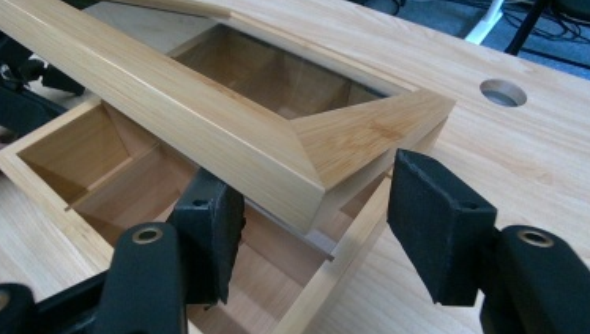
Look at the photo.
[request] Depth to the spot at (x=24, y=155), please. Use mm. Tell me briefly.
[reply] 229 millimeters or so.
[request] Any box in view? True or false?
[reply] True
